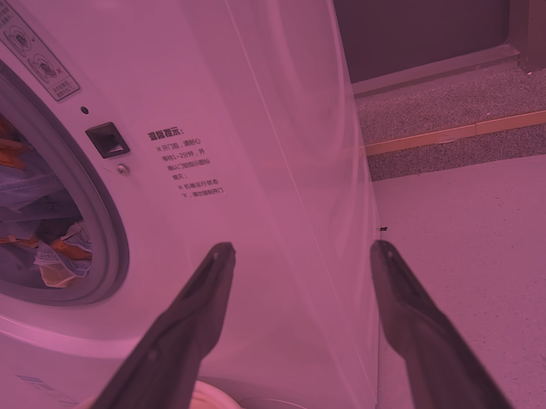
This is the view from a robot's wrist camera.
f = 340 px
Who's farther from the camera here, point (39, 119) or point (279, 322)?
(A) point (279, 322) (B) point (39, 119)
A
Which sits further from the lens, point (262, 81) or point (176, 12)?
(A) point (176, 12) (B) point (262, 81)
B
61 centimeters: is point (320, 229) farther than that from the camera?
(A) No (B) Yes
A
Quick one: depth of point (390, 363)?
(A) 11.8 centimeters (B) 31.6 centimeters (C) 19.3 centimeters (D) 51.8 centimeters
D
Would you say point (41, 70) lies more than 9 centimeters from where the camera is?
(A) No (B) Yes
B
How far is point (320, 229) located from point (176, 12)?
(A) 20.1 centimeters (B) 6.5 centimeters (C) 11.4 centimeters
A
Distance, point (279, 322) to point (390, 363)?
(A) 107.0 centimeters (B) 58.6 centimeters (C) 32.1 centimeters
C
